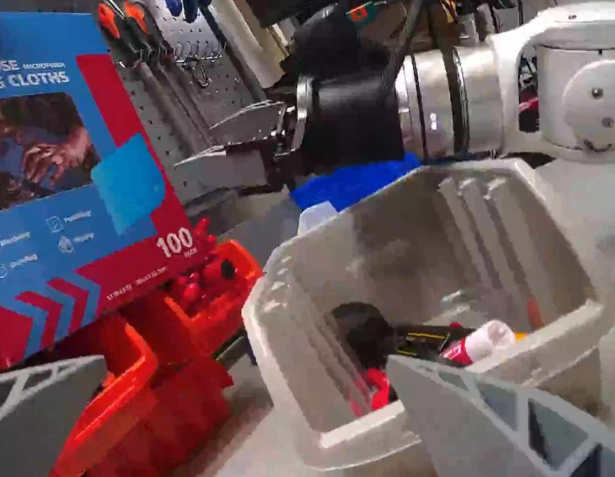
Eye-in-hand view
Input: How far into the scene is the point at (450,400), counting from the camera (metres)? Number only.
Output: 0.089
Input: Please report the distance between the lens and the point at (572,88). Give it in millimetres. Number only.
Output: 260
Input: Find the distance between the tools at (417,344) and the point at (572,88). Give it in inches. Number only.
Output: 7.3
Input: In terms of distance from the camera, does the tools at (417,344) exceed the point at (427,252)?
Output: No
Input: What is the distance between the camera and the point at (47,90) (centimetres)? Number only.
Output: 28.8
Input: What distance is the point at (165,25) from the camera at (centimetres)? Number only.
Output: 71.4
